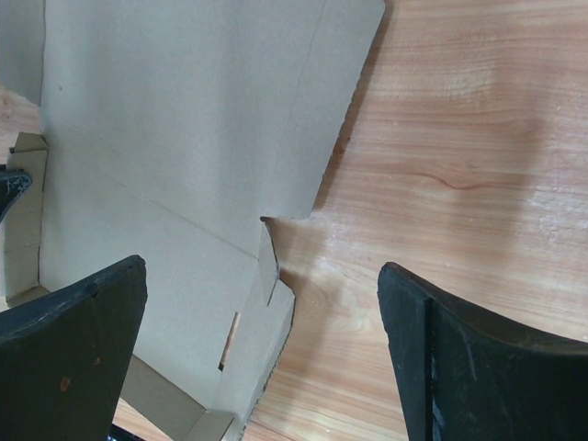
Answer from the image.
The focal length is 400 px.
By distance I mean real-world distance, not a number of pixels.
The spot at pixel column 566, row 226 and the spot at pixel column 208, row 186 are 0.182 m apart.
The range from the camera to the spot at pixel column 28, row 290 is 0.338 m.
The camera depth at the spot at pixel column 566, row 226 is 0.169 m.
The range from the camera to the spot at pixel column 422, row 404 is 0.104 m.
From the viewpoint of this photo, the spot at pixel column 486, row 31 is 0.162 m away.
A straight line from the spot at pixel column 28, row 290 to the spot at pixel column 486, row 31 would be 0.386 m long.
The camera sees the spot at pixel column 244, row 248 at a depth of 0.240 m.
